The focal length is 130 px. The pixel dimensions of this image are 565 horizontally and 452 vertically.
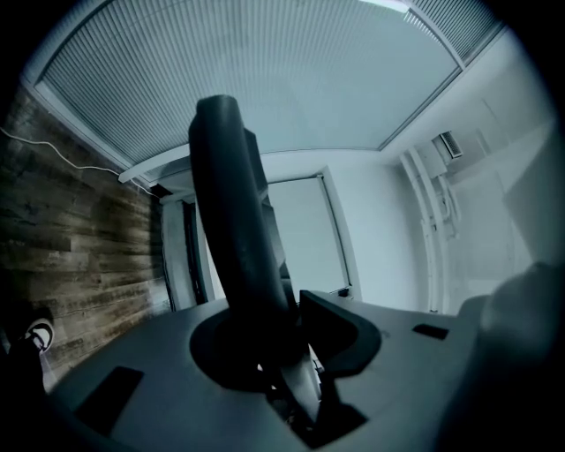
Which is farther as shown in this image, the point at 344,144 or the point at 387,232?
the point at 387,232

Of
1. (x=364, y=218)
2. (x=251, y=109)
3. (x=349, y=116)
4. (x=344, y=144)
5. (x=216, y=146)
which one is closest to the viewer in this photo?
(x=216, y=146)

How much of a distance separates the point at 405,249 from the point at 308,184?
1.50 metres

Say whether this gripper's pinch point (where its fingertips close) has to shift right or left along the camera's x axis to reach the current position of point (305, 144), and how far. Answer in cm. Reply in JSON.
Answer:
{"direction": "right", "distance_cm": 18.0}

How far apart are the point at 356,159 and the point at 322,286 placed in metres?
1.44

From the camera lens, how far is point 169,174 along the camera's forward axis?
90.3 centimetres

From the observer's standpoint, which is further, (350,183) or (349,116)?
(350,183)

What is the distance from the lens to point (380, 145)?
3.696 feet

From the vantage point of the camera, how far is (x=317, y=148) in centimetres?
107.9

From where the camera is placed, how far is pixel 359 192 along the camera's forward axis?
1357 mm

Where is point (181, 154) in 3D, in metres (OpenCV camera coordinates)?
(-0.632, -0.445, 0.658)

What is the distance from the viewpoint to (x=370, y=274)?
3.907 ft

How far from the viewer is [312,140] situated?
3.183ft

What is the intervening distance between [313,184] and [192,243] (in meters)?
1.55

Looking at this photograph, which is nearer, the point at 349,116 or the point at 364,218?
the point at 349,116

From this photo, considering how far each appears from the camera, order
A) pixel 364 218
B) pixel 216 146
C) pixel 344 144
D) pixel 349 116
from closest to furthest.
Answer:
pixel 216 146 < pixel 349 116 < pixel 344 144 < pixel 364 218

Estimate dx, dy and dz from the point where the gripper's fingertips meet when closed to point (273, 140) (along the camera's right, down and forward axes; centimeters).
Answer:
(-7.6, -68.8, 78.3)

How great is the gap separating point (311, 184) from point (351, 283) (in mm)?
1186

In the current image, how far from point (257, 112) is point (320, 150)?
664mm

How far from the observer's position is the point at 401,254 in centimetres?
131.1

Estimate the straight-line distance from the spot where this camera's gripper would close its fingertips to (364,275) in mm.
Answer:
1420

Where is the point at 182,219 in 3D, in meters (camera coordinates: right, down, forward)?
(-1.110, -0.071, 1.275)

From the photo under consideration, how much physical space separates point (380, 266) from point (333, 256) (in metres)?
0.55

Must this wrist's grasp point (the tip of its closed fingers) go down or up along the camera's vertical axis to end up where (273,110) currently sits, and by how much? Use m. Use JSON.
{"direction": "up", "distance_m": 0.732}

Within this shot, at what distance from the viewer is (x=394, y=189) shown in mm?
1489

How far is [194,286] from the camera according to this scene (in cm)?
121.7

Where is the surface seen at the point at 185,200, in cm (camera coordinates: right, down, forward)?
(-109.7, -28.4, 130.9)
